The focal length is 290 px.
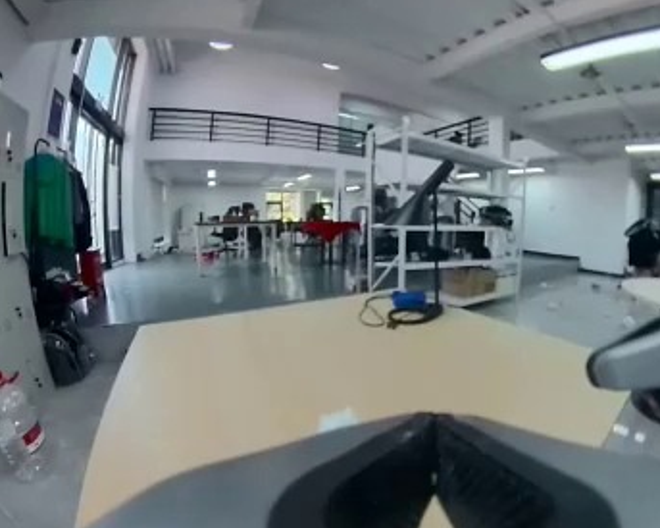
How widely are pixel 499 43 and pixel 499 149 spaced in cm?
184.3

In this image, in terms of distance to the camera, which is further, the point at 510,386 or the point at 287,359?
the point at 287,359

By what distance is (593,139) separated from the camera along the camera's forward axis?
355.2cm

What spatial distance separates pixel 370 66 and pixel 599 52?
2085 mm

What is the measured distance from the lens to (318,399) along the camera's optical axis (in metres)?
0.509

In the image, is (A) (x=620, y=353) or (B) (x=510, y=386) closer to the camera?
(A) (x=620, y=353)

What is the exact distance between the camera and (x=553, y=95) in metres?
2.643

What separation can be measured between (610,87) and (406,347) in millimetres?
3954

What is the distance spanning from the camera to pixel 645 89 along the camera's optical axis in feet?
5.436

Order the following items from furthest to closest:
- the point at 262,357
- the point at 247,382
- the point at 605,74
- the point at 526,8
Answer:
the point at 605,74 > the point at 526,8 > the point at 262,357 > the point at 247,382

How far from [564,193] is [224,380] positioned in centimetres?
684.5

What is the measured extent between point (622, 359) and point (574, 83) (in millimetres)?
4024

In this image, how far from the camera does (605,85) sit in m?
1.958

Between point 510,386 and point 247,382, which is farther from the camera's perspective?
point 247,382

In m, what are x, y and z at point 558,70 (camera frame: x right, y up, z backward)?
(2.292, 2.202, -2.097)

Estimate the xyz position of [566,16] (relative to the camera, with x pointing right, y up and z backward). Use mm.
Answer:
(1513, 1866, -1204)

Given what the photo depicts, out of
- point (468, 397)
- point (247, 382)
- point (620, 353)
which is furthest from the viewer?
point (247, 382)

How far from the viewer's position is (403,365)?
601 mm

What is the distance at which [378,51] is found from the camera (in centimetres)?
251.8

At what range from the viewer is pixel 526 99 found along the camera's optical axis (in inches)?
116.71

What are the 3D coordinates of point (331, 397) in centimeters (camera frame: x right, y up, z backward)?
(-0.6, -24.5, -51.2)

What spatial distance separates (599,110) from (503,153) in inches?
56.79

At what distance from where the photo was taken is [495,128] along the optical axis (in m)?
3.332
